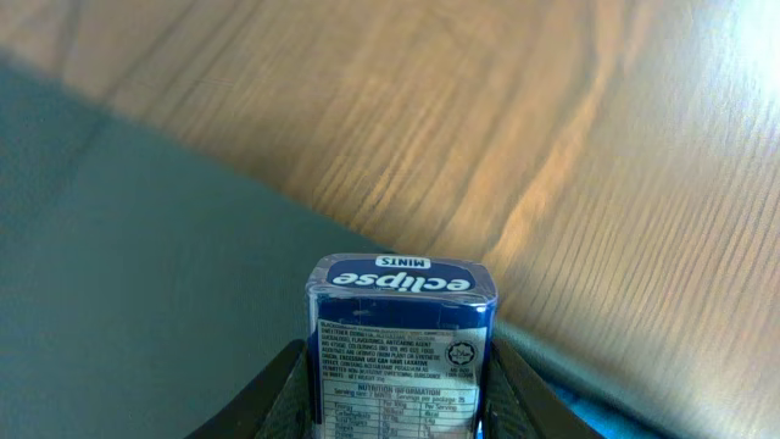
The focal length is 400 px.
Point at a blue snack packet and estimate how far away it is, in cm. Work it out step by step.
Pixel: (402, 309)
Edge pixels: (310, 346), (489, 346)
Apparent span = 489 - 310 = 179 px
Physical span ≈ 3.7 cm
Depth = focal length * physical span / apparent span = 400 * 3.7 / 179 = 8.3 cm
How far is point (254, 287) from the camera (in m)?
0.193
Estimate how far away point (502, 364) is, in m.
0.079
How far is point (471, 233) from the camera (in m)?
0.201
